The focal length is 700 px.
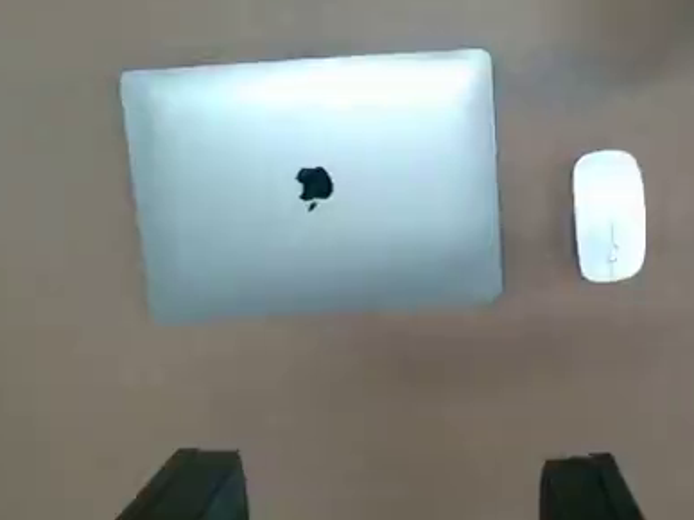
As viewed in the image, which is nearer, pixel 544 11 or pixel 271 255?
pixel 544 11

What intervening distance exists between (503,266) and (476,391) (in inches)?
4.62

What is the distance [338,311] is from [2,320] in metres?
0.295

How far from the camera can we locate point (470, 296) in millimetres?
594

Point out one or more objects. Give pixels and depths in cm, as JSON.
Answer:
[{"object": "MacBook", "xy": [312, 187], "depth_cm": 58.9}]

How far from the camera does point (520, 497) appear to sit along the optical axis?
24.82 inches

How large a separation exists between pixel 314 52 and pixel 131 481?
1.379 ft

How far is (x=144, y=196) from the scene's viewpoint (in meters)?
0.611

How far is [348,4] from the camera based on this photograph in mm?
565

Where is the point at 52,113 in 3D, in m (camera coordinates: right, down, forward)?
(-0.242, -0.122, 0.611)

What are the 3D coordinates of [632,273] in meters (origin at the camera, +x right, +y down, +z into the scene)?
(0.244, 0.012, 0.567)

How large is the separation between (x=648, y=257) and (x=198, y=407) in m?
0.421

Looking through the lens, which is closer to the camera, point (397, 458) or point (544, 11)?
point (544, 11)

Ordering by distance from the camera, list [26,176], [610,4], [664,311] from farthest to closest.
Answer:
[26,176] → [664,311] → [610,4]

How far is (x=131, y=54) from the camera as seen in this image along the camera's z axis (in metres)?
0.594

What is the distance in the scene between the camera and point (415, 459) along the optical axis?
2.081ft

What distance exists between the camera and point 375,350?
24.34 inches

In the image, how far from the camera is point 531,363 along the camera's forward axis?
0.604 m
